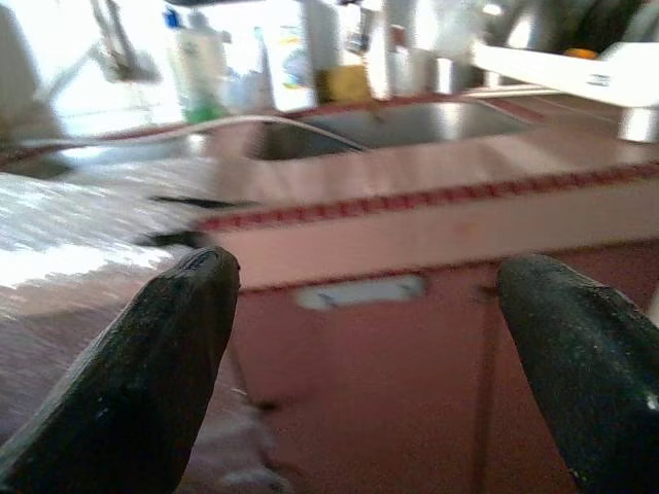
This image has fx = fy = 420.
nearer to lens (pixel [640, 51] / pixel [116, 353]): Pixel [116, 353]
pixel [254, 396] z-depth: 53.6cm
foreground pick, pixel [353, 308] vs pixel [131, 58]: Pixel [353, 308]
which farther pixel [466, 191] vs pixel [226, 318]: Pixel [466, 191]
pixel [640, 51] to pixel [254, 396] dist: 56.8cm
